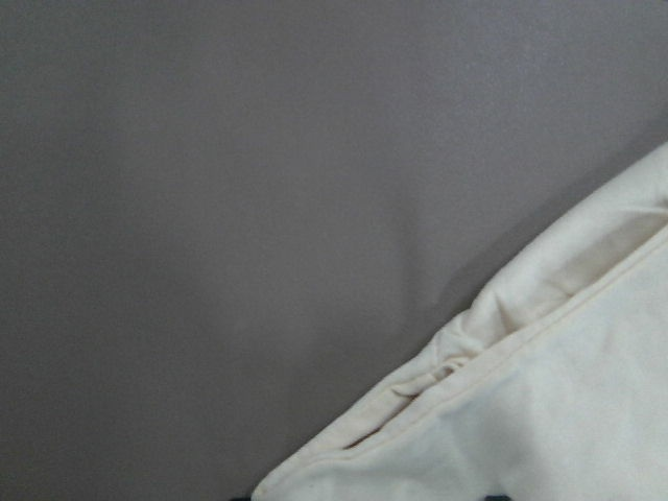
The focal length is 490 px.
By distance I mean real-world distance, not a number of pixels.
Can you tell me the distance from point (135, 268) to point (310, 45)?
90 mm

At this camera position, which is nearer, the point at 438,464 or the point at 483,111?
the point at 438,464

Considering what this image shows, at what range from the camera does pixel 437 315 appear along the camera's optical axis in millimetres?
157

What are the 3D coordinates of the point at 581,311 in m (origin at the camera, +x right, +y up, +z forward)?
(0.076, -0.018, 0.149)

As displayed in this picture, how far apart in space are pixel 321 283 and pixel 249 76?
0.230ft

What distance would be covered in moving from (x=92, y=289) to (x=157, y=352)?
0.027 m

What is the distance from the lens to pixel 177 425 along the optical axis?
5.72 inches

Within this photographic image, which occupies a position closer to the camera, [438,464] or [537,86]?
[438,464]

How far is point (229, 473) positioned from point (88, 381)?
0.050 m

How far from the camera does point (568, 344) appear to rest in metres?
0.148

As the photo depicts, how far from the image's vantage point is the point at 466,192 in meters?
0.161

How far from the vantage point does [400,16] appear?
0.534ft

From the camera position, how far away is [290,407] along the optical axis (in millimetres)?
149

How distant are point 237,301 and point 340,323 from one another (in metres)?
0.033

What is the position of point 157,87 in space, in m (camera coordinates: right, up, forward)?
(-0.055, 0.052, 0.151)

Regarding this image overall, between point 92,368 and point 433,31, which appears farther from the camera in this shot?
point 433,31

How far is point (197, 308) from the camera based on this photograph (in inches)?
5.84

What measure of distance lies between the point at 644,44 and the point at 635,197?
0.060 m

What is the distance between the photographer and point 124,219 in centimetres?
14.8

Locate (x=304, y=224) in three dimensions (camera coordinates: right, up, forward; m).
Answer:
(-0.010, 0.009, 0.154)

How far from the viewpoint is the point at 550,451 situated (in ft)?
0.471
